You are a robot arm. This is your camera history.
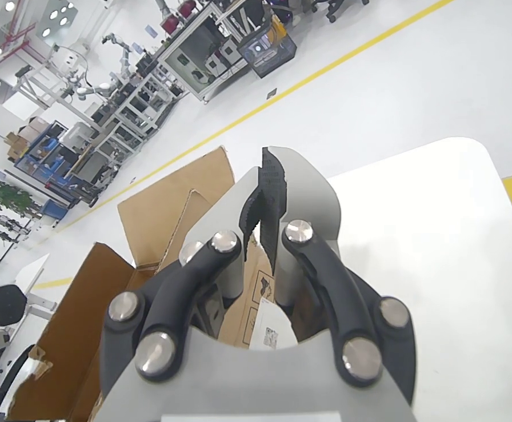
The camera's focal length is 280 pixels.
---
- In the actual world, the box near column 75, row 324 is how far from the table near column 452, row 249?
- 55.5 centimeters.
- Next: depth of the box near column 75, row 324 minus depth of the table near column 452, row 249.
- 14.3 centimeters.
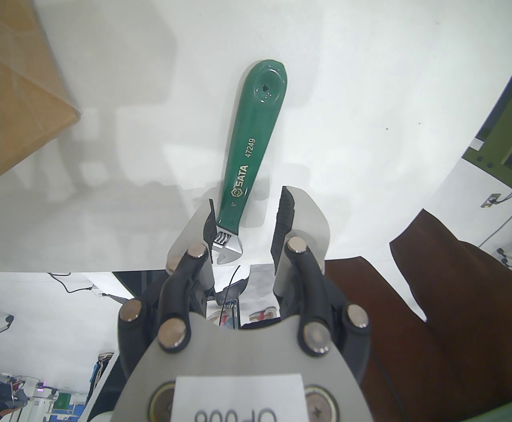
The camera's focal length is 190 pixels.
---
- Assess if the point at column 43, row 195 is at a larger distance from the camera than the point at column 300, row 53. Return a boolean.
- True
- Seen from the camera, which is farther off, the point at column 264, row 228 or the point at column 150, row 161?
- The point at column 264, row 228.
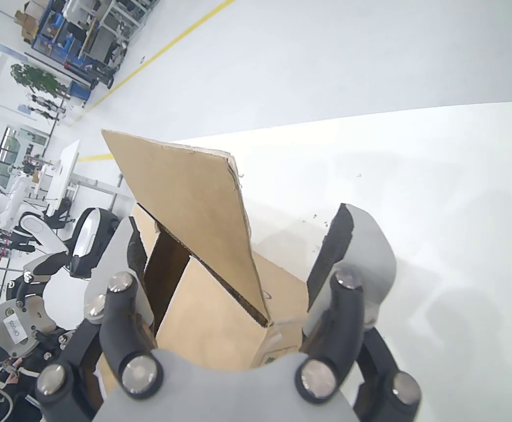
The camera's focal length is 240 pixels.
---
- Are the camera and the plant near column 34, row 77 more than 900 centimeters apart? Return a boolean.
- False
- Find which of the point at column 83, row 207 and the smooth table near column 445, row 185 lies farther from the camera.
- The point at column 83, row 207.
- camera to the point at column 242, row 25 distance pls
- 173.9 centimeters.
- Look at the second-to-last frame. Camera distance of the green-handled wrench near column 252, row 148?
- 10.2 centimeters.
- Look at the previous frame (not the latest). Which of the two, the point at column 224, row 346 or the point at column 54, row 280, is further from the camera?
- The point at column 54, row 280.
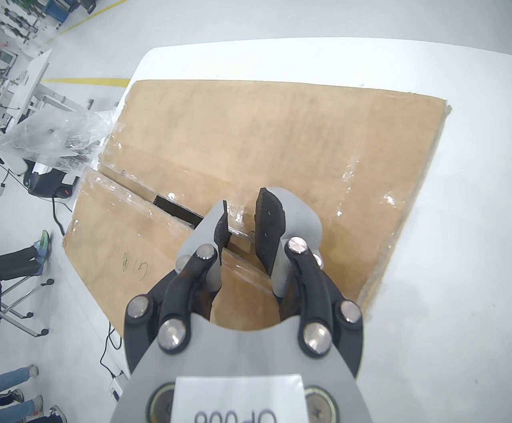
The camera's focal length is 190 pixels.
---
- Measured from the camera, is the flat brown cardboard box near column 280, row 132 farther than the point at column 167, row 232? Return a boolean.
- False
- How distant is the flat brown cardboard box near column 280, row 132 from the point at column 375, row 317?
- 23.0 centimeters.
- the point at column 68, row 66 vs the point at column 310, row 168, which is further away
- The point at column 68, row 66.
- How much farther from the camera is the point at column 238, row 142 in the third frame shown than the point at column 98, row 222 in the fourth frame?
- 27.0 centimeters.
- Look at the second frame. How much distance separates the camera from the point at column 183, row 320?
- 6.1 centimeters.
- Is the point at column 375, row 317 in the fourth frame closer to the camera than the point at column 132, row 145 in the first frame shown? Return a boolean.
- True
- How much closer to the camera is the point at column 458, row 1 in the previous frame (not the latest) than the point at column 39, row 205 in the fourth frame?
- 118.7 centimeters.
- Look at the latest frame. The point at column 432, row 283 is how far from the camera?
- 19.1 centimeters.
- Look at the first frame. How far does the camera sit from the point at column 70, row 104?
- 439.7 centimeters.
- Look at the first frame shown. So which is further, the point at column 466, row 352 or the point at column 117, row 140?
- The point at column 117, row 140.
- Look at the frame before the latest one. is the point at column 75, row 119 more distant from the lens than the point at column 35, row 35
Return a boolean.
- True
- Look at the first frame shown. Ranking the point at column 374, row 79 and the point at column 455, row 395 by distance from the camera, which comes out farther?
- The point at column 374, row 79.
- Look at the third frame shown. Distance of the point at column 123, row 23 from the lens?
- 357.6 centimeters.
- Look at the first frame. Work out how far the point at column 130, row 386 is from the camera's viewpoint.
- 6.0 centimeters.
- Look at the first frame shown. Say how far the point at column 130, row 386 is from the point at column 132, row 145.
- 527.8 centimeters.
